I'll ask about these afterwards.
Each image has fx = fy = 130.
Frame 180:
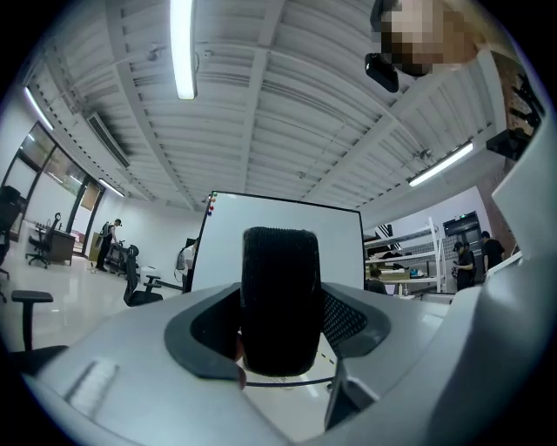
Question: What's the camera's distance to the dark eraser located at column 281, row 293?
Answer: 0.09 m

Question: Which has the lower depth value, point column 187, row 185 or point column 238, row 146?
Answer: point column 238, row 146

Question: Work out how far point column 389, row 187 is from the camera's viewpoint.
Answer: 2.46 m

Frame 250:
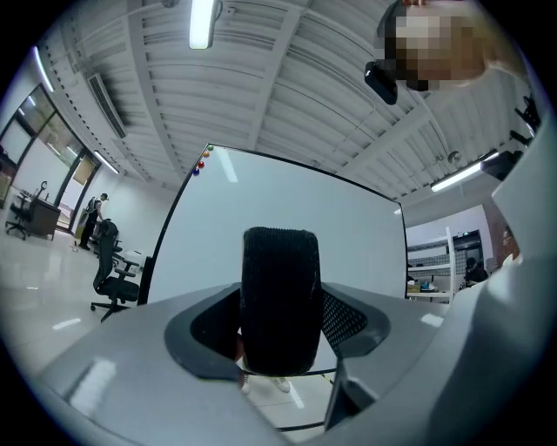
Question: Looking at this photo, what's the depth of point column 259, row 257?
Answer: 0.10 m

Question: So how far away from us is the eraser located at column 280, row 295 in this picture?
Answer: 0.09 m

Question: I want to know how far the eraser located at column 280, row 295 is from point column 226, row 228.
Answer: 0.41 m

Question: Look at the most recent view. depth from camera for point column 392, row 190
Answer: 2.22 m

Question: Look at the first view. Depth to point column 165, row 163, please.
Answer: 2.16 m

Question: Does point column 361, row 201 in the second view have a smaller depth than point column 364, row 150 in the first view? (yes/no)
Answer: yes

